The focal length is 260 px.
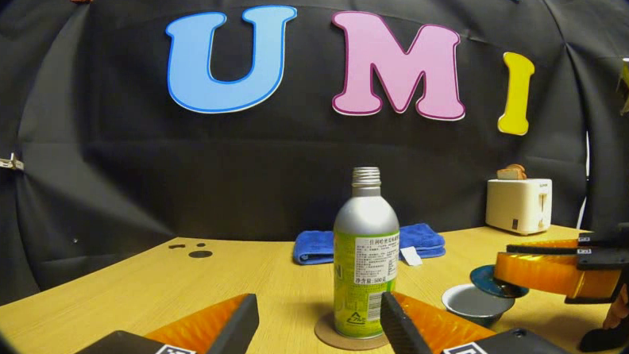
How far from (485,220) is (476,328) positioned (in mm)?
686

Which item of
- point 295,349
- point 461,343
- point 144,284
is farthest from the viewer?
point 144,284

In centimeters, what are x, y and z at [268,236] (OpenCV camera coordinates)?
(-10.5, 15.7, 56.2)

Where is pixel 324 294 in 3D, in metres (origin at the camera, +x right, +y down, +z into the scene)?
(0.013, 0.185, 0.319)

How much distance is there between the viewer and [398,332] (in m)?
0.10

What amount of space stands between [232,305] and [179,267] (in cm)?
34.6

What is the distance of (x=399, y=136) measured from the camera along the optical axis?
542mm

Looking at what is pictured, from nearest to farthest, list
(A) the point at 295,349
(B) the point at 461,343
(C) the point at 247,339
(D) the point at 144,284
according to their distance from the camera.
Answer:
(B) the point at 461,343
(C) the point at 247,339
(A) the point at 295,349
(D) the point at 144,284

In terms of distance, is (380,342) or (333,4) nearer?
(380,342)

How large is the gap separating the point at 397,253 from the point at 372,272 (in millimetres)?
31

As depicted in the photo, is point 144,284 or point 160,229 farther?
point 160,229

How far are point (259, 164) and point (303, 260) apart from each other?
24.2 centimetres

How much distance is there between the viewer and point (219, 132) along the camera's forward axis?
0.50 meters

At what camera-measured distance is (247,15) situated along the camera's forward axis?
0.45 metres

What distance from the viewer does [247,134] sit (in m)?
0.51

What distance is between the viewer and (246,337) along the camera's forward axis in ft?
0.35

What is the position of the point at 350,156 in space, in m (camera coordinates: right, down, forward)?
(0.078, -0.050, 0.541)

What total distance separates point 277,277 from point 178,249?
0.27m

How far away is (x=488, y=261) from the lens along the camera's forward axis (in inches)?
14.07

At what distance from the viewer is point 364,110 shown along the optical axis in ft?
1.70

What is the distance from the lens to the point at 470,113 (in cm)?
54.4

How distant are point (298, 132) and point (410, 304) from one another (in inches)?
17.76
